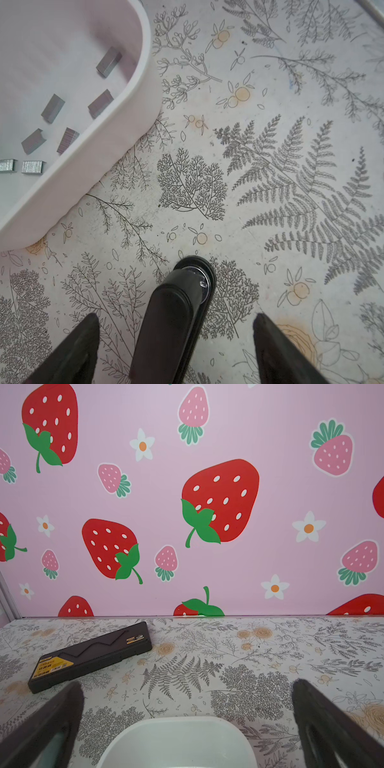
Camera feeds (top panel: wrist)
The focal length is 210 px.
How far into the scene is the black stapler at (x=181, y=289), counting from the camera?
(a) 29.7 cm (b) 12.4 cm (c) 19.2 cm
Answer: (b)
